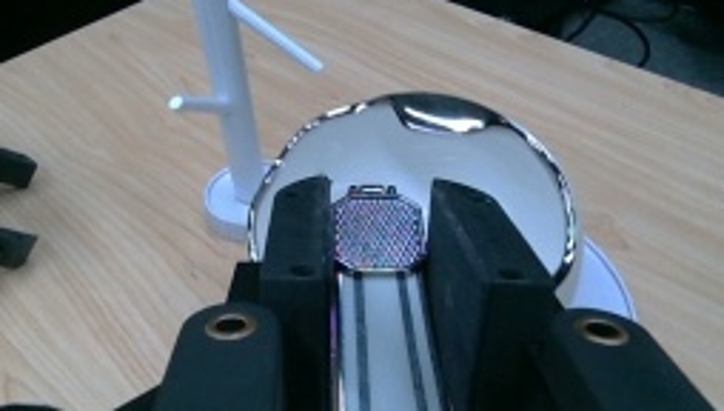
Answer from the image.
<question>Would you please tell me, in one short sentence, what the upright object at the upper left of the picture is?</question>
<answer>It is a pale post with pegs sticking out of it, standing on a round base.</answer>
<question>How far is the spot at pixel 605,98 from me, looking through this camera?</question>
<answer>453 millimeters.</answer>
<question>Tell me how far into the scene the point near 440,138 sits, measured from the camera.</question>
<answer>249 millimeters.</answer>
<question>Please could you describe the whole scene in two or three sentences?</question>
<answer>Two black gripper fingers reach in from the bottom of the view, with a small octagonal patterned object on a striped band between them. Behind them is a round, shiny-rimmed object, and a pale post with pegs stands to the left. Everything is set around a light wood-grain surface, with dark cables visible in the background at the upper right.</answer>
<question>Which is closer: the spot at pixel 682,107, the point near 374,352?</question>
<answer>The point near 374,352.</answer>
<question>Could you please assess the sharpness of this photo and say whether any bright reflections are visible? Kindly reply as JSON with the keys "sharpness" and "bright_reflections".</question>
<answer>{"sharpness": "somewhat soft", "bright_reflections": true}</answer>
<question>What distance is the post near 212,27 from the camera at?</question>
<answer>294 millimeters.</answer>
